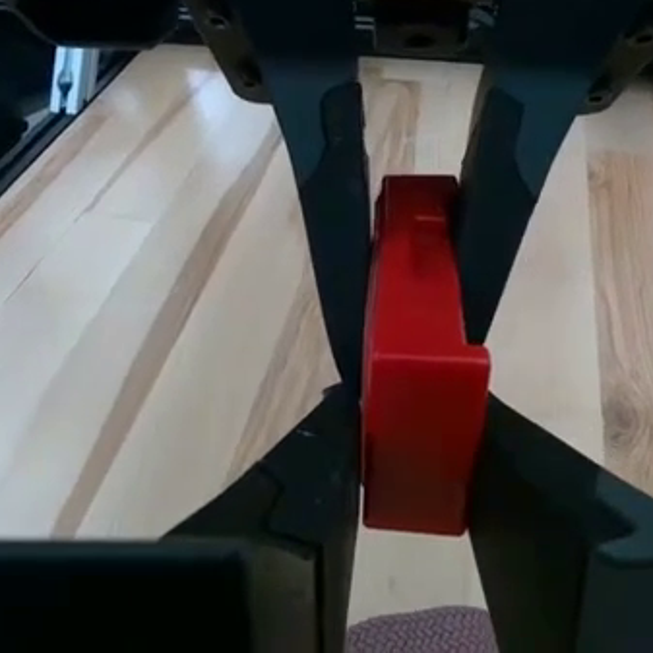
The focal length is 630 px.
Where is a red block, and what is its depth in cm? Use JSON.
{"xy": [429, 371], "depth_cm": 8.2}
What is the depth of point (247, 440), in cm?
23.9
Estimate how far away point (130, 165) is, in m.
0.367
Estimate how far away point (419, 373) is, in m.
0.082
